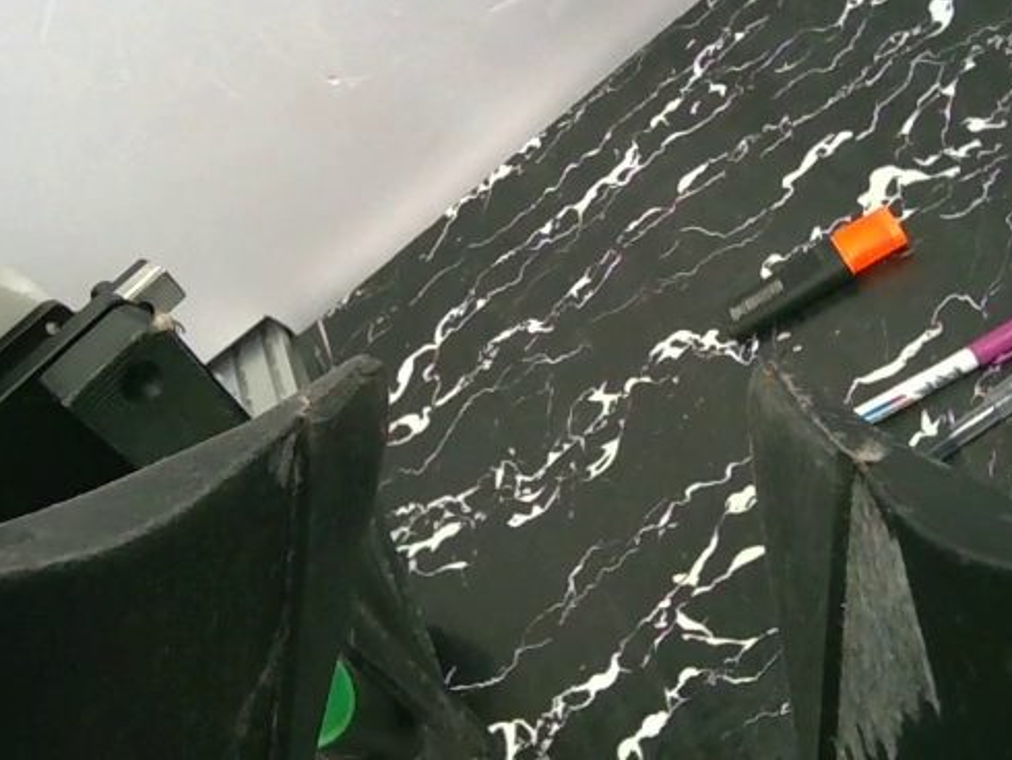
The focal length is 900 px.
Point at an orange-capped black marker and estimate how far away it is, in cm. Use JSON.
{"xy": [818, 271], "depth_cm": 48.2}
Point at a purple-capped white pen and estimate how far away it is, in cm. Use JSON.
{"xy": [961, 358], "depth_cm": 42.0}
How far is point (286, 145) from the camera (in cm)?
64.5
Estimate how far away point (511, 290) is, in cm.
60.8
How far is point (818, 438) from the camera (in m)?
0.10
